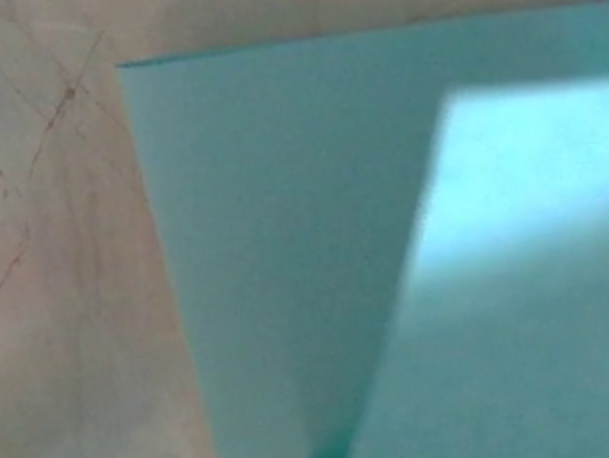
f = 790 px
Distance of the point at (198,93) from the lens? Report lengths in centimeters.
Roughly 8.5 centimeters from the viewpoint.

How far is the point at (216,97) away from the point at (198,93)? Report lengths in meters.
Around 0.003 meters.

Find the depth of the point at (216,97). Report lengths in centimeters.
About 8.2 centimeters.

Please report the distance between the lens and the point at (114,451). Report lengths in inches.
The point at (114,451) sits about 5.4 inches away.

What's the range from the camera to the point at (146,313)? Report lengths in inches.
4.4 inches from the camera.

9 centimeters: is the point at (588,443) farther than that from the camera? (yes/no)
No

